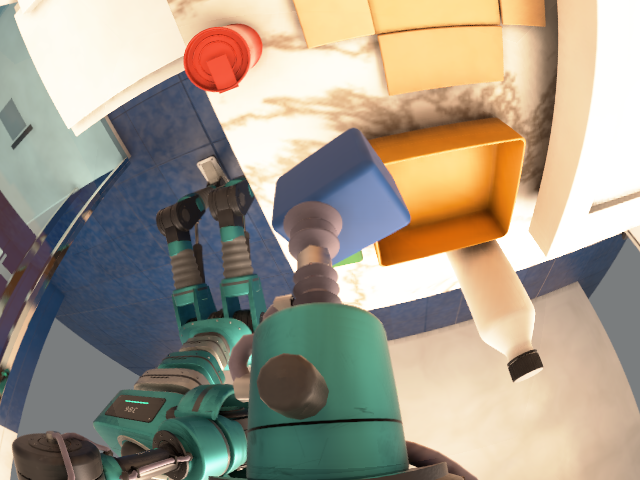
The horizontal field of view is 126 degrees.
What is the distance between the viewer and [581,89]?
153 mm

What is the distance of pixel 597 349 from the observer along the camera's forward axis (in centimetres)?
166.3

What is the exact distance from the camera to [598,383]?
146.8 cm

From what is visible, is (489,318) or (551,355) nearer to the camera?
(489,318)

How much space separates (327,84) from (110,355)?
3846mm

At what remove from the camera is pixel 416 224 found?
1.103ft

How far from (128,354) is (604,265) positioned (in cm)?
534.9

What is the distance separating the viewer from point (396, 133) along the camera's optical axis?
258 millimetres

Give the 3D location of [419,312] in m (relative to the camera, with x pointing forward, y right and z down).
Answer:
(2.170, 0.788, 0.574)

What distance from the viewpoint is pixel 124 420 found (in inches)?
14.31

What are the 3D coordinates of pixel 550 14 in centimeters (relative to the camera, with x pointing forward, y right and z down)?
(15.7, 22.3, -21.9)

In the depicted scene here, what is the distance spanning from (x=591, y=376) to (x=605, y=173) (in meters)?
2.744

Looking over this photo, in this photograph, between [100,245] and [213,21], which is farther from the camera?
[100,245]

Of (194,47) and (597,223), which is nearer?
(194,47)

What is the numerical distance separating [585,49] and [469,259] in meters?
0.257

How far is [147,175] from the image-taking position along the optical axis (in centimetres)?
119.7

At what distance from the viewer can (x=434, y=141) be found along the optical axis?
230mm

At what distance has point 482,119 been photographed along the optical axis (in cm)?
24.1

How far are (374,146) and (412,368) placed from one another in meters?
2.421

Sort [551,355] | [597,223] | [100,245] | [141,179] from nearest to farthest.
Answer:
[597,223]
[141,179]
[100,245]
[551,355]

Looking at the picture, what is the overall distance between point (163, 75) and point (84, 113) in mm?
221

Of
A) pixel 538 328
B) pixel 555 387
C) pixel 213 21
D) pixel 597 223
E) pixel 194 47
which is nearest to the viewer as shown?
pixel 194 47

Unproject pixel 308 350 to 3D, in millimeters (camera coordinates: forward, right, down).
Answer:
(62, -3, 25)
